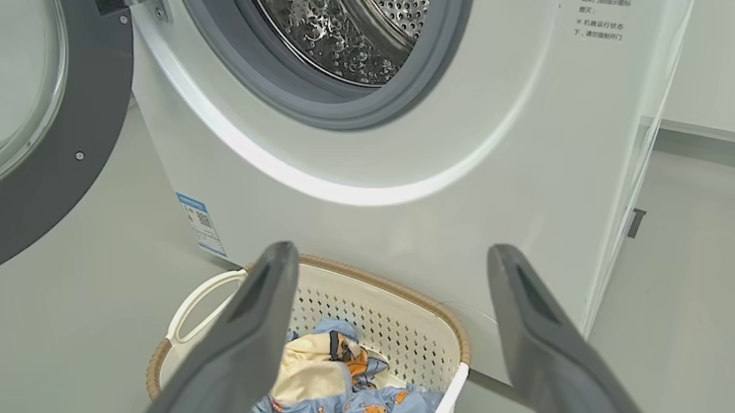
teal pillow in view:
False
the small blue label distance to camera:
705 millimetres
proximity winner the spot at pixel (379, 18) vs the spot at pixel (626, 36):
The spot at pixel (626, 36)
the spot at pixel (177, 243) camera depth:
824 millimetres
